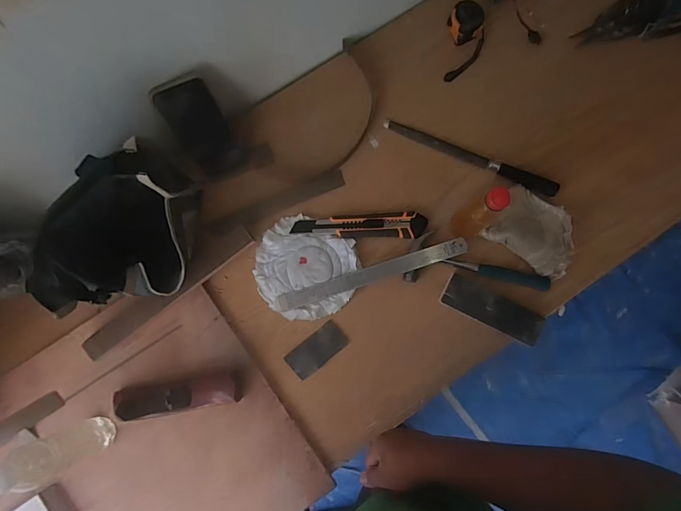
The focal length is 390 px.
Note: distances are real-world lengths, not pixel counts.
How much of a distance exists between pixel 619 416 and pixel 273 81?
55.51 inches

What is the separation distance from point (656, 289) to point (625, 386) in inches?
13.79

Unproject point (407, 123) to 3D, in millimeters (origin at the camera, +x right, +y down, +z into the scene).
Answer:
(124, -238, 705)

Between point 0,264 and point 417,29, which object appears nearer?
point 0,264

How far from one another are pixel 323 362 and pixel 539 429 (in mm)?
957

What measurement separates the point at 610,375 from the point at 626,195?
0.83 meters

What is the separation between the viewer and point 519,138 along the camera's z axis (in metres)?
0.68

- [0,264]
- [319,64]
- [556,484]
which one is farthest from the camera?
[319,64]

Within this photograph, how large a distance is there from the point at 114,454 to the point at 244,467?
0.21 meters

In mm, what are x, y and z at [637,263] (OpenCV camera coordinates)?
(1035, 29, 1260)

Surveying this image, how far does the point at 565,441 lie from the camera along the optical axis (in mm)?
1168

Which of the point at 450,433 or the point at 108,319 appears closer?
the point at 108,319

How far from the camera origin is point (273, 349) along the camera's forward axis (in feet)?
2.15

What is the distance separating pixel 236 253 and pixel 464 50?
0.55 m

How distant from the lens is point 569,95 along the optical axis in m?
0.68

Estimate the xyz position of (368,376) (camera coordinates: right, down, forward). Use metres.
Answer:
(0.049, 0.208, 0.654)

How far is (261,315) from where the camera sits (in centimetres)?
66.9

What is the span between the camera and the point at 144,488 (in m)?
0.64

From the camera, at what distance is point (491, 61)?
0.70m

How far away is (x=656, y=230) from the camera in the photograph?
2.184ft

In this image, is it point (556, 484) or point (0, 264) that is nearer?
point (556, 484)

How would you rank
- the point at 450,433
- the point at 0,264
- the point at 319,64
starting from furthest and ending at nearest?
the point at 450,433, the point at 319,64, the point at 0,264

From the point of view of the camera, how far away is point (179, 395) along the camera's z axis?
62.5 centimetres
